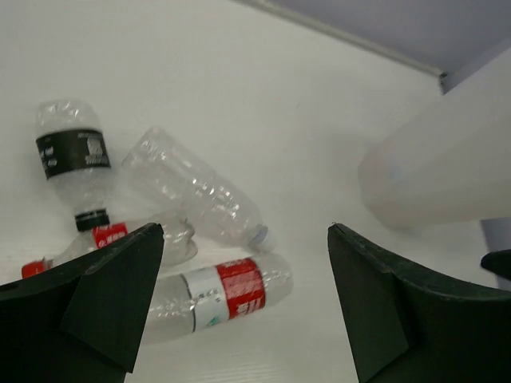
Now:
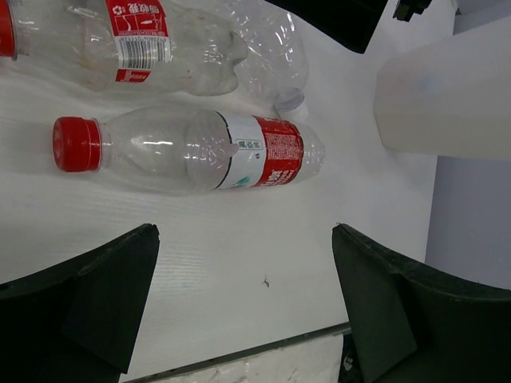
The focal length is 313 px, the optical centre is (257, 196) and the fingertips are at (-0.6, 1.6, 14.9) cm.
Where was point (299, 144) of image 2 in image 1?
[258, 276]
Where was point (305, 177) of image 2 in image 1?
[278, 298]
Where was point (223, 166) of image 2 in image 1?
[188, 317]
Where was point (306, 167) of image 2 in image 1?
[273, 290]
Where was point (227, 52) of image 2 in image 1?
[182, 232]
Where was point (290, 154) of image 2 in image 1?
[250, 288]
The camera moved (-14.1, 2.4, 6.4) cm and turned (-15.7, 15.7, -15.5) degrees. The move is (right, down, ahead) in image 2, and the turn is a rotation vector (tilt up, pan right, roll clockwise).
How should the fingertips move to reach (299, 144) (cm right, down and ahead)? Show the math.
Same point in image 1: (258, 276)
Lens distortion: small
Corrected for the turn = (258, 276) rotated by (15.7, -15.7, 15.5) degrees = (162, 176)
Disparity in x = 162 - 299 = -137 px
Pixels from centre = 162 - 257 = -95 px
Depth = (focal length × move right - pixels from centre × move ahead) / disparity = (313 × (-14.1) - (-95) × 6.4) / (-137) = (-4413.3 - (-608)) / (-137) = -3805.3 / (-137) = 27.8 cm
Right of the camera = (x - centre x) × depth / focal length = (299 - 257) × 27.8 / 313 = 3.7 cm
Down from the camera = (y - centre y) × depth / focal length = (144 - 196) × 27.8 / 313 = -4.6 cm
Offset = (right, down, depth) - fingertips = (3.7, -4.6, 27.8) - (-0.6, 1.6, 14.9) = (4.3, -6.2, 12.9) cm
Is that point where the fingertips would close? no
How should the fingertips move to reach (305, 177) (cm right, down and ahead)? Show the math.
Same point in image 1: (278, 298)
Lens distortion: small
Corrected for the turn = (278, 298) rotated by (15.7, -15.7, 15.5) degrees = (177, 201)
Disparity in x = 177 - 305 = -128 px
Pixels from centre = 177 - 257 = -80 px
Depth = (focal length × move right - pixels from centre × move ahead) / disparity = (313 × (-14.1) - (-80) × 6.4) / (-128) = (-4413.3 - (-512)) / (-128) = -3901.3 / (-128) = 30.5 cm
Right of the camera = (x - centre x) × depth / focal length = (305 - 257) × 30.5 / 313 = 4.7 cm
Down from the camera = (y - centre y) × depth / focal length = (177 - 196) × 30.5 / 313 = -1.9 cm
Offset = (right, down, depth) - fingertips = (4.7, -1.9, 30.5) - (-0.6, 1.6, 14.9) = (5.3, -3.5, 15.6) cm
Is that point where the fingertips would close? no
